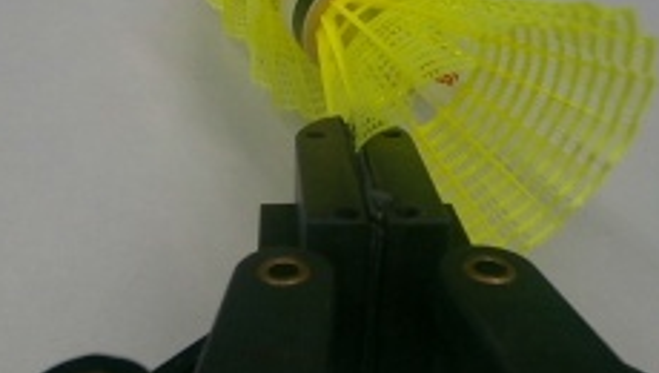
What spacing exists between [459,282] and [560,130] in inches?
3.42

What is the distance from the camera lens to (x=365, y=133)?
0.106 meters

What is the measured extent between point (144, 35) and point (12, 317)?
0.089 m

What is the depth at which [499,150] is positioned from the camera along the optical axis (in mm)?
146

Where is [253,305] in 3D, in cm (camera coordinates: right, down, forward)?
(-0.8, 1.2, 6.6)

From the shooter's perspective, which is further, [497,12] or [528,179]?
[528,179]

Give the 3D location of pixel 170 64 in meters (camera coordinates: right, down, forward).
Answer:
(-0.046, -0.036, 0.177)

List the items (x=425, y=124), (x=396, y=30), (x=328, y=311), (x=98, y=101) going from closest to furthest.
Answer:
(x=328, y=311)
(x=396, y=30)
(x=425, y=124)
(x=98, y=101)

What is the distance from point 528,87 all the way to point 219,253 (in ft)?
0.262

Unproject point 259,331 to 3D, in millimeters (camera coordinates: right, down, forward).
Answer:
(-7, 14, 62)

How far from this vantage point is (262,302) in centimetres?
6.7

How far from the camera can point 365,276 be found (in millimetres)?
78

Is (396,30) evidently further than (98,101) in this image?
No

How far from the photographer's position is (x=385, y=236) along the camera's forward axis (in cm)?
7.8

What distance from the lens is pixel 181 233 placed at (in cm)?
14.9

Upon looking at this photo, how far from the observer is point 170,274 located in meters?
0.143

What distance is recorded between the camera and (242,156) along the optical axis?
16.3cm

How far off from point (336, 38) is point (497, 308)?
0.214 ft

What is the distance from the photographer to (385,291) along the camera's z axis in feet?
0.256

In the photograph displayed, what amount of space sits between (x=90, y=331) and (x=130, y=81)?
72 millimetres

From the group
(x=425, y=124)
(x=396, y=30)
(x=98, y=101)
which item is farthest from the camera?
(x=98, y=101)

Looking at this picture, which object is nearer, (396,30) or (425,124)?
(396,30)
